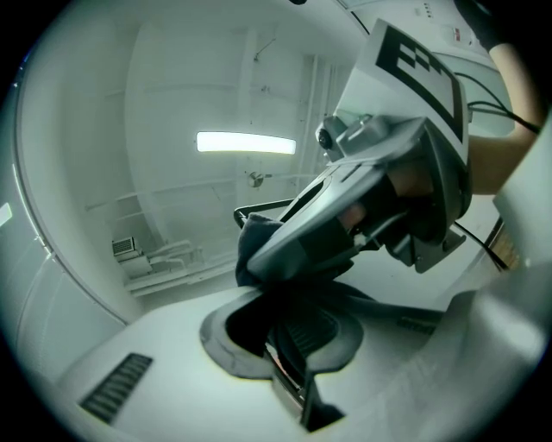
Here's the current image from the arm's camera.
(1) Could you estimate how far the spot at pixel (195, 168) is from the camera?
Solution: ~1.62 metres
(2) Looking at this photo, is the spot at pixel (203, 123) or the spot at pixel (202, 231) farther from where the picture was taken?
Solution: the spot at pixel (202, 231)
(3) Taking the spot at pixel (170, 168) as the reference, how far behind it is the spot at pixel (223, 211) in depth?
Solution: ~0.68 metres
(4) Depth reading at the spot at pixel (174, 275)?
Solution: ~1.31 metres
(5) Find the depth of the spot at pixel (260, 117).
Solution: ~1.77 metres
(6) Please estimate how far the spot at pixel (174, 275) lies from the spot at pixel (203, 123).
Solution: ~2.04 metres
